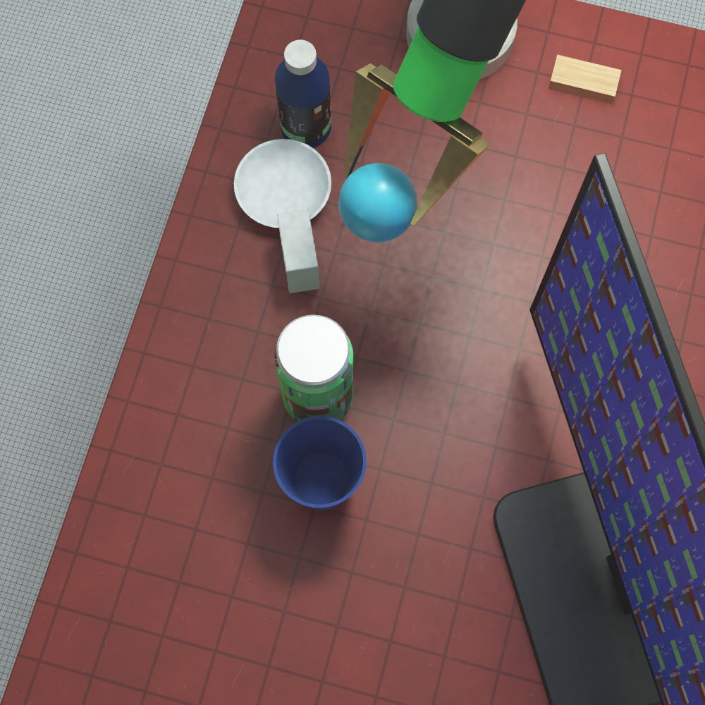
Order the ball at (377,202) and the bowl at (281,180) by distance to the camera: which is closest? Answer in a sentence.
Out of the ball at (377,202) and the bowl at (281,180), closest to the camera is the ball.
What is the distance between the camera and the block at (584,79)? Answer in centimetres. Answer in a sentence.
In this image, the depth of the block at (584,79) is roughly 127.6 cm.
Point (534,525) or point (181,8), farther from camera? Answer in a sentence.
Ranking point (534,525) and point (181,8) by depth, the farther comes out as point (181,8).
Find the depth of the jar at (315,368). Answer in centimetres. Answer in a sentence.
In this image, the depth of the jar at (315,368) is roughly 104.1 cm.
Camera-to-point (635,513) range? Answer in centimetres. Answer in a sentence.
Along the camera's viewing axis, point (635,513) is 95.9 cm out.
Identify the one closer to the camera: point (554,628) or point (617,194). Answer in a sentence.
In the comparison between point (554,628) and point (617,194), the closer to the camera is point (617,194).
